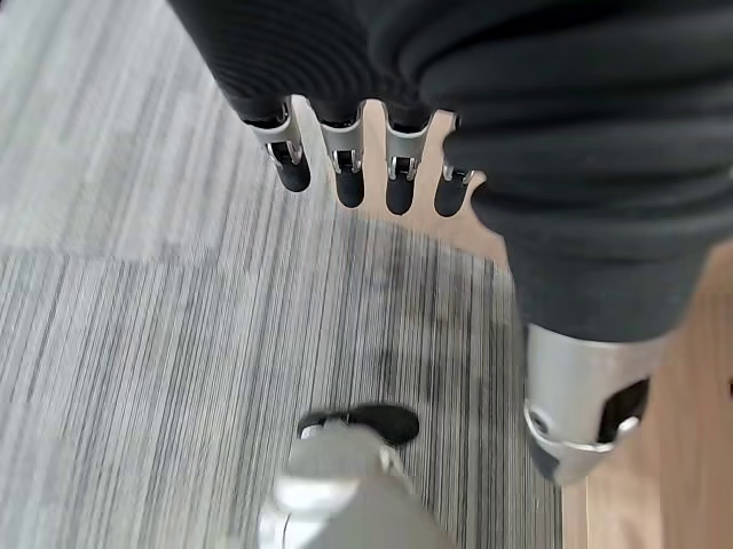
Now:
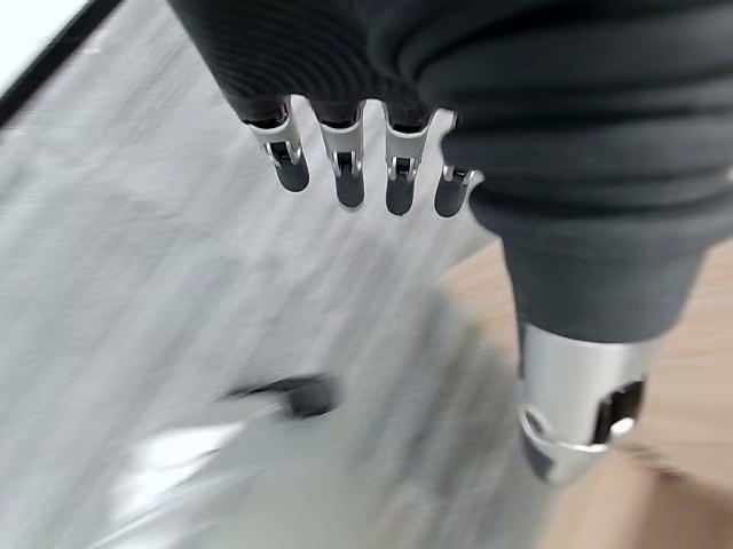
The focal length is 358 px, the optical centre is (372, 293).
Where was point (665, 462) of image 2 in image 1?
hidden
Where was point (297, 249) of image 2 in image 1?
[197, 226]
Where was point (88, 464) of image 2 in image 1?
[77, 495]
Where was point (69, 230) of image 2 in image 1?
out of view
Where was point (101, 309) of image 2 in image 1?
[37, 352]
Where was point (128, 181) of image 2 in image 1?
[21, 230]
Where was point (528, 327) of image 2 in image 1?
on the gripper
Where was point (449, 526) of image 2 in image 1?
[448, 421]
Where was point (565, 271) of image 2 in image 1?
on the gripper
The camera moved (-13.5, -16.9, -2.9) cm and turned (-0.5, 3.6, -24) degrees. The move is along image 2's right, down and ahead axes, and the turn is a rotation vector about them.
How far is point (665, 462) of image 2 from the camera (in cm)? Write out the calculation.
Match in image 1: hidden, so can't triangulate
Estimated depth ≈ 49.1 cm
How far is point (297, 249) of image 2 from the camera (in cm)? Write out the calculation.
Match in image 1: (197, 226)
Lens distortion: small
Without the rotation = (197, 226) rotated by (0.5, -3.6, 24) degrees = (213, 148)
Parallax in y = 148 - 249 = -101 px
Pixels from centre = 148 - 293 = -145 px
Depth = (focal length · move down - pixels from centre · move ahead) / parallax = (358 · (-16.9) - (-145) · (-2.9)) / (-101) = (-6050.2 - 420.5) / (-101) = -6470.7 / (-101) = 64.1 cm
